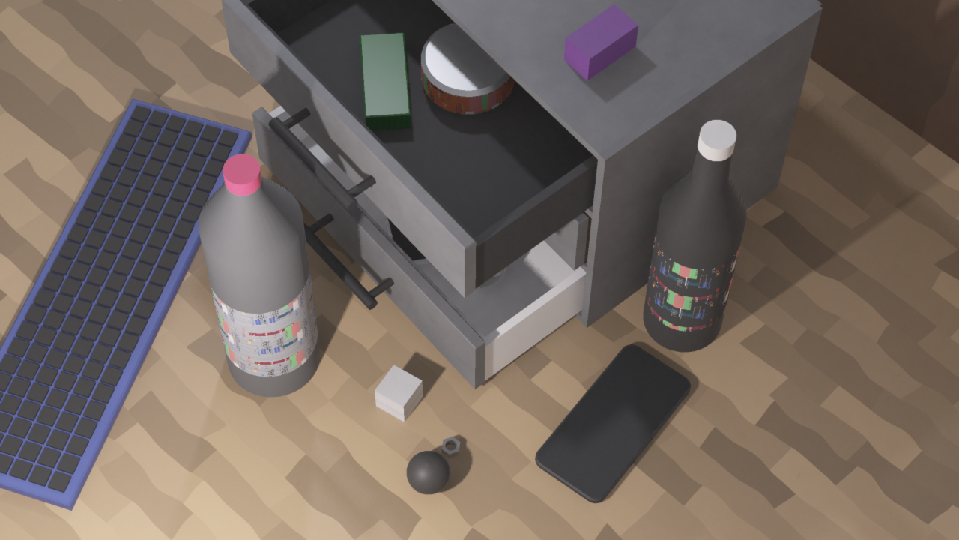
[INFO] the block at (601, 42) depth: 1.6 m
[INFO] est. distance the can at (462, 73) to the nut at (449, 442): 0.3 m
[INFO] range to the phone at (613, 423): 1.8 m
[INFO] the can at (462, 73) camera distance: 1.7 m
